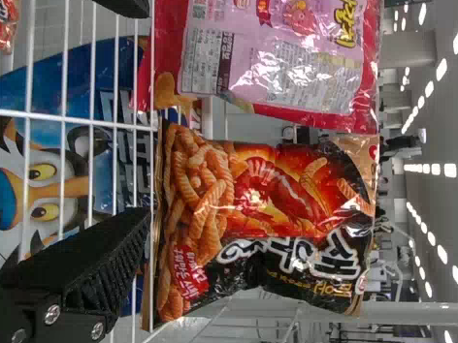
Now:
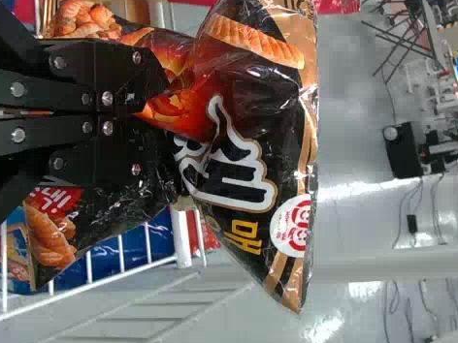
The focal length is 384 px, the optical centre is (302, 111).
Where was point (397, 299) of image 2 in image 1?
hidden
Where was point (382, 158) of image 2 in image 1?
hidden
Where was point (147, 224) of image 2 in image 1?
hidden
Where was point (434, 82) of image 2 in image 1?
hidden
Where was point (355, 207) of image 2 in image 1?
hidden
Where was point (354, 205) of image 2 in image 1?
hidden
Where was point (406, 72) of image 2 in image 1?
hidden
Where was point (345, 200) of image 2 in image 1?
hidden
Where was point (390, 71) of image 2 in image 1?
hidden
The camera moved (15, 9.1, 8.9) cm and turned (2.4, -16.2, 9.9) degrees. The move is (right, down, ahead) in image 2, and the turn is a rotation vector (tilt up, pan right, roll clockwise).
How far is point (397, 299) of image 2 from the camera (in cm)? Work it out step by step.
Match in image 1: hidden, so can't triangulate
Depth by eye ≈ 328.7 cm
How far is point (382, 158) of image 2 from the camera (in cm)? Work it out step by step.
Match in image 1: hidden, so can't triangulate
Depth by eye ≈ 387.3 cm
